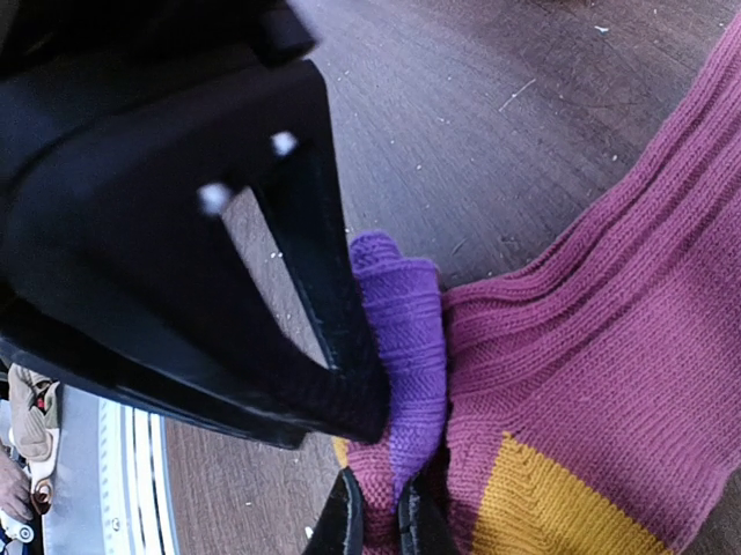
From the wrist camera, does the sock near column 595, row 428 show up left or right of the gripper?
right
